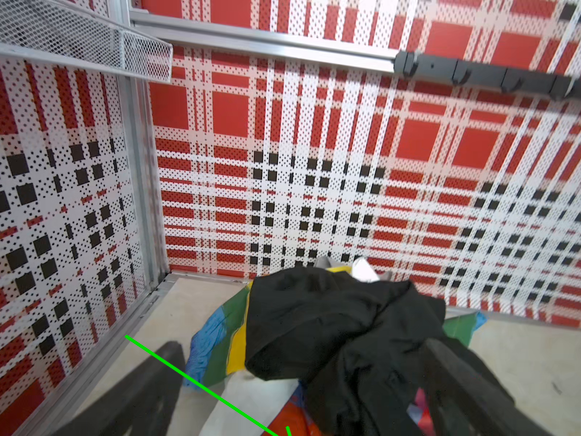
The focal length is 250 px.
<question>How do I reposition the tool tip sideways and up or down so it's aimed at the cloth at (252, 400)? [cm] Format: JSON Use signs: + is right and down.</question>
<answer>{"right_cm": -4.8, "down_cm": 19.3}</answer>
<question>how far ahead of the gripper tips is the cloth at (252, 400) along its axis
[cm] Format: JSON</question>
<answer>{"answer_cm": 9.0}</answer>
